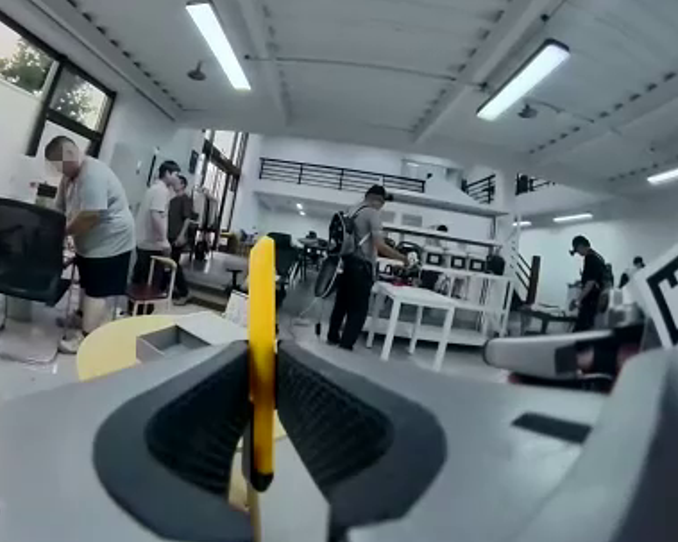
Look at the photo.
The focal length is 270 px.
If you measured straight from pixel x=355, y=56 to pixel x=403, y=337 with a ruler, what would you get?
The distance is about 11.3 ft.
Given pixel x=9, y=276 and pixel x=492, y=301, return the one farther from the camera.
Pixel x=492, y=301 is further away.
If you measured straight from pixel x=9, y=276 to pixel x=124, y=251 with a ruler, what would you get?
I'd say 2.5 ft.
